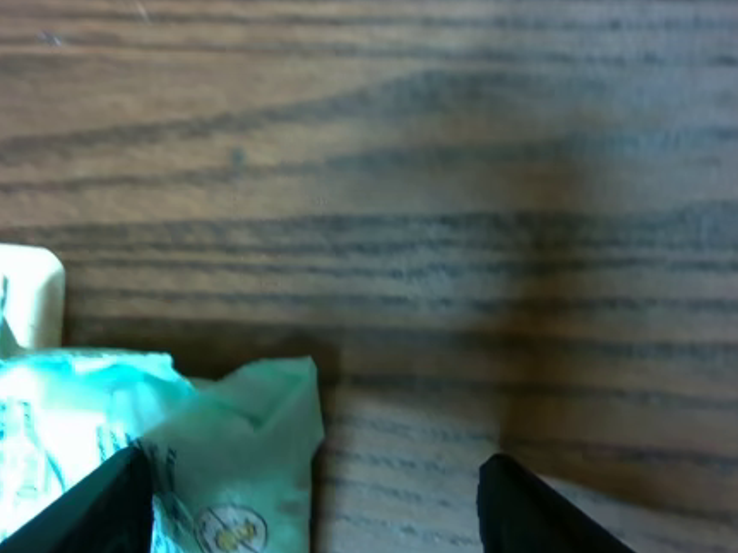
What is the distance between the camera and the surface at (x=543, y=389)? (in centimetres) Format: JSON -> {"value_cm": 10.3}
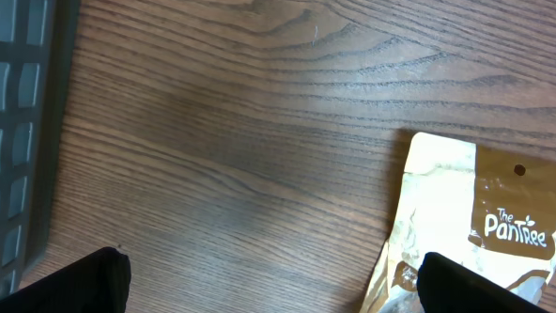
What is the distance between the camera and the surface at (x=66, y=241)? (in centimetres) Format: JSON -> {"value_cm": 25.5}
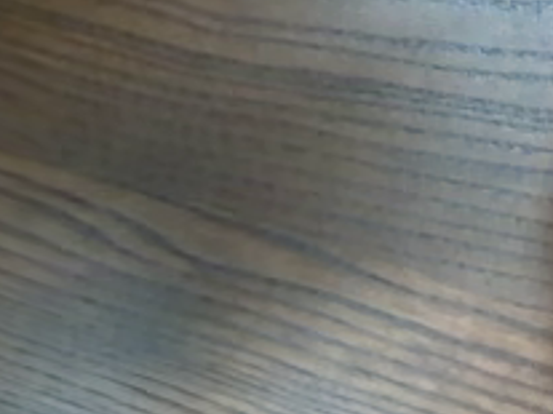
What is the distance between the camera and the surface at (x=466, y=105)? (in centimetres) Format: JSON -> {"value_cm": 22.6}
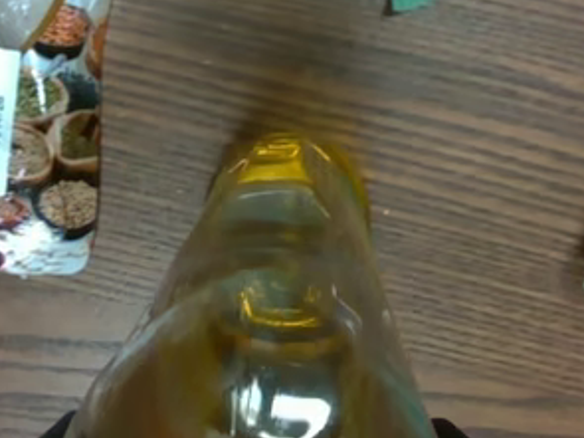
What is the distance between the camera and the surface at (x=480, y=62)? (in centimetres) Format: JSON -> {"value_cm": 17.2}
